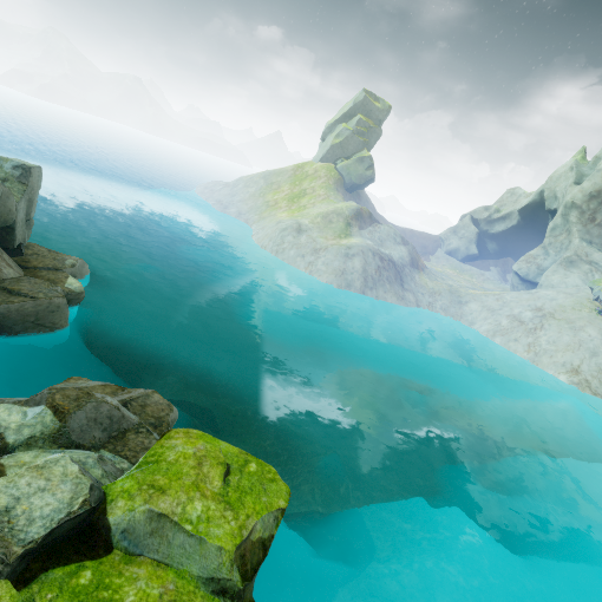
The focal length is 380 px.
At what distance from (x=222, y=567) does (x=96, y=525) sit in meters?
2.64

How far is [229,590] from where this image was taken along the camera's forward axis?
23.0 ft

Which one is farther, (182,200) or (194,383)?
(182,200)

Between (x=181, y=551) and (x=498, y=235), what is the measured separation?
7383cm

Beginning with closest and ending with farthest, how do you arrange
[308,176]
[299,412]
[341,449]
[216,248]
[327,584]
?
[327,584]
[341,449]
[299,412]
[216,248]
[308,176]

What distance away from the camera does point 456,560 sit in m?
13.1

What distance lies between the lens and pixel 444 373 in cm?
3620

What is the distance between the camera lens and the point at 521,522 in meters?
19.9

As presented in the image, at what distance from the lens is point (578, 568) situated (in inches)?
588

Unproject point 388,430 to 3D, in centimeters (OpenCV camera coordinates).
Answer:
(684, 1018, 3004)

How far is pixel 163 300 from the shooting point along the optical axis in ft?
124

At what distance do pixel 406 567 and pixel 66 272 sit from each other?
20.6 meters

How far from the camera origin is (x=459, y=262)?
69.1 meters

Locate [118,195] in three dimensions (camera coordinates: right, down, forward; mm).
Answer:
(-30347, -17532, 61276)

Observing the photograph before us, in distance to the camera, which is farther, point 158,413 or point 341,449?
point 341,449

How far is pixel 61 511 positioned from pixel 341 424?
25869 millimetres

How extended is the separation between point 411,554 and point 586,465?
1872 centimetres

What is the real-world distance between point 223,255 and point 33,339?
33.6 meters

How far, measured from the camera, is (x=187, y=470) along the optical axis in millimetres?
8319

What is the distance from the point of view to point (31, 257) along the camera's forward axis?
64.4 ft

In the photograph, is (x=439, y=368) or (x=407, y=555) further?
(x=439, y=368)

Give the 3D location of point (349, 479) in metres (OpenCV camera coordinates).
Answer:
(2.66, 9.90, 20.95)

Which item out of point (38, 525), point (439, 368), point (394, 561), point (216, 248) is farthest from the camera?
point (216, 248)
